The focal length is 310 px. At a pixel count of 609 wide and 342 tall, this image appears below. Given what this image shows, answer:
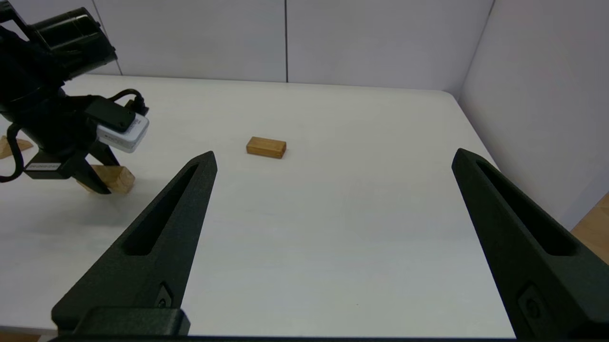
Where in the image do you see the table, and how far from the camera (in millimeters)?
[333, 214], 396 millimeters

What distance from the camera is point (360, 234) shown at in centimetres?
37.3

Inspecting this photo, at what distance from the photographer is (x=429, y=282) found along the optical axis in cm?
32.5

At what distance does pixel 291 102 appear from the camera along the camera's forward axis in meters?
0.63

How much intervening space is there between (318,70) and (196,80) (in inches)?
10.99

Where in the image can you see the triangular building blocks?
[7, 147]

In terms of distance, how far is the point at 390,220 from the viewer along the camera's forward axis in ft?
1.28

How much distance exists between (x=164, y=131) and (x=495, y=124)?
58.0 centimetres

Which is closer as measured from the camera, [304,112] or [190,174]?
[190,174]

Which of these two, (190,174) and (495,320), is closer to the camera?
(190,174)

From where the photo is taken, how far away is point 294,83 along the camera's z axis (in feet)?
2.26

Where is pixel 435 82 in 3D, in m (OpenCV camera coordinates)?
(0.280, -0.194, 0.659)

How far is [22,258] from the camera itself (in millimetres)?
340

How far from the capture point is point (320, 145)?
51.5 cm

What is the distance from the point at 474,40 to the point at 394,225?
17.56 inches

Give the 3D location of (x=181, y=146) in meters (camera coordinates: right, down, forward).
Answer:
(-0.205, -0.044, 0.507)

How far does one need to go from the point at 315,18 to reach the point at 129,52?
1.348ft

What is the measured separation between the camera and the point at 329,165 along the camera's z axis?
0.47 m

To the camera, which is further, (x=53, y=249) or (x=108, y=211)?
(x=108, y=211)
